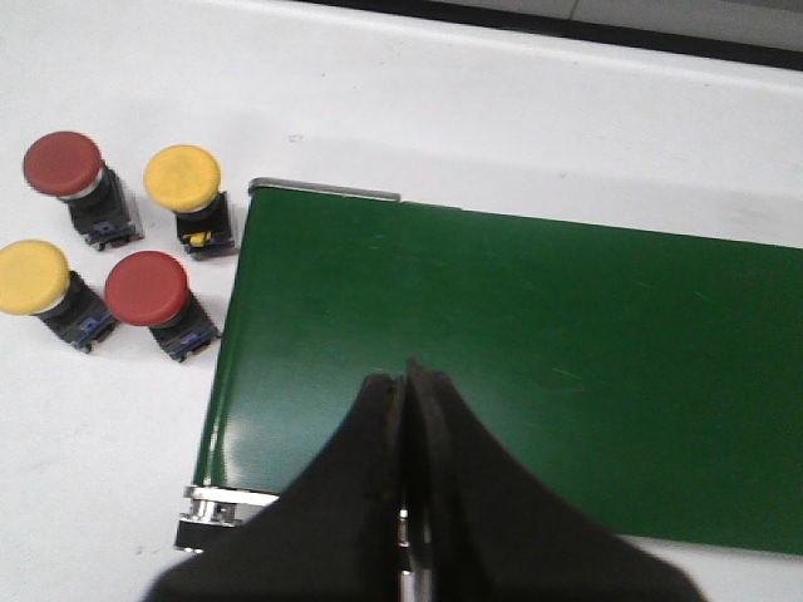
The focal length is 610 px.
1. Would a gripper entering from the left border of the photo reach the yellow button @ column 34, row 270 sooner than one entering from the right border?
yes
2. Moving the red button @ column 146, row 285 the least distance sideways to touch a side border, which border, left or right, would it touch?
left
